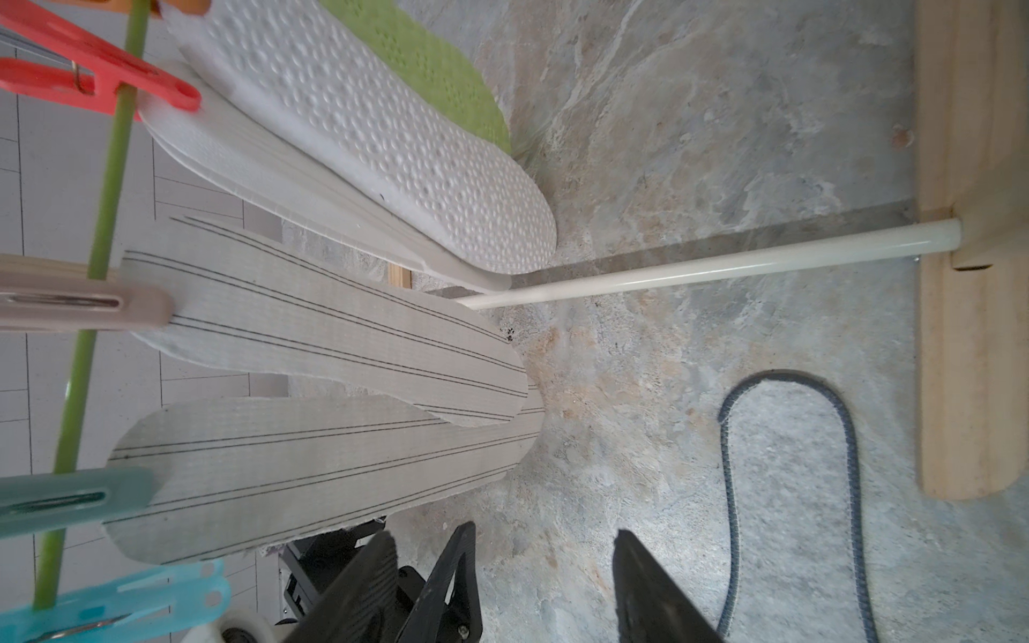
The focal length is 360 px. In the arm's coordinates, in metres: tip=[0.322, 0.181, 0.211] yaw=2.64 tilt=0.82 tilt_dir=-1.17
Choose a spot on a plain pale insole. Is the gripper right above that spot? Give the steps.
Plain pale insole: at (268, 179)
Where the gripper would land: (686, 424)
Offset right in the picture ≈ -0.107 m
Offset up in the picture ≈ 0.111 m
Picture right, in the arm's axes = (cos(yaw), sin(yaw)) = (cos(2.64), sin(2.64)) = (-0.877, 0.481)
Picture up, in the arm's axes = (-sin(yaw), cos(yaw)) = (-0.481, -0.877)
Move = offset right × picture right + offset up × picture up = -0.107 × (-0.877, 0.481) + 0.111 × (-0.481, -0.877) = (0.040, -0.149) m
Goal = tip + move = (0.322, 0.181) + (0.040, -0.149) = (0.362, 0.032) m
Distance to move = √(0.040² + (-0.149)²) = 0.154 m
Lined up (within 0.02 m)? 0.154 ≥ 0.02, so no
